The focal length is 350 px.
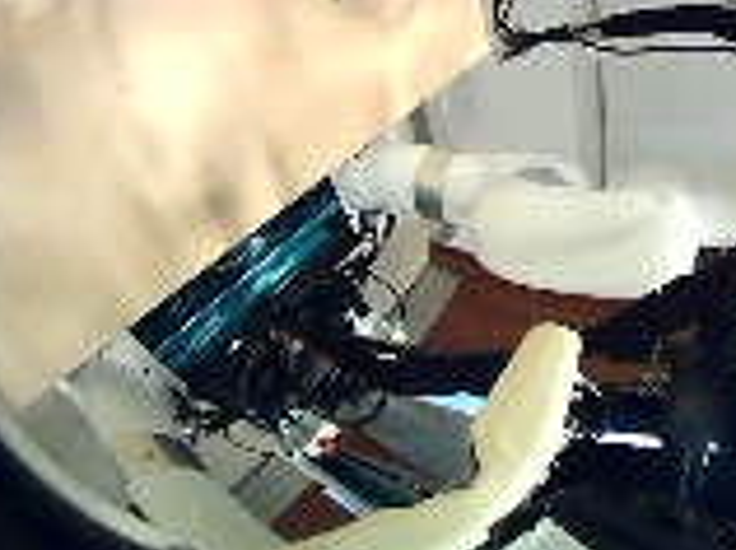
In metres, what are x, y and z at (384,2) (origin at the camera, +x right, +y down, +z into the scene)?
(0.001, -0.336, 0.373)

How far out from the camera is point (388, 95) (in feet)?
1.473

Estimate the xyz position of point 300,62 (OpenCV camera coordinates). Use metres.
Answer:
(-0.084, -0.208, 0.344)

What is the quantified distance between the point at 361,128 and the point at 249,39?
0.182m

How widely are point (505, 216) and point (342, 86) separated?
0.249 metres

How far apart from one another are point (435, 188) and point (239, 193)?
0.669 feet

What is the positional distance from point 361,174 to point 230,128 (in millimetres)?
188

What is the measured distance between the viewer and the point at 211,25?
0.270 meters

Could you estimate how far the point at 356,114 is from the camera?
424 mm

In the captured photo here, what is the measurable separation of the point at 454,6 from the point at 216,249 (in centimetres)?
51.4

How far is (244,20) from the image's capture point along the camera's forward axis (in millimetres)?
285

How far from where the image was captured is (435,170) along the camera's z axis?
39.6 cm

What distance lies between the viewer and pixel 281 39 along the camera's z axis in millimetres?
318

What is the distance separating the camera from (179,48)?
0.265 meters

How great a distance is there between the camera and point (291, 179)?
40.2 cm

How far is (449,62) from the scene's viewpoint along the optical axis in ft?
1.706

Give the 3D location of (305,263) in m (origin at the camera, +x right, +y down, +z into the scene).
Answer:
(-0.082, -0.012, 0.520)
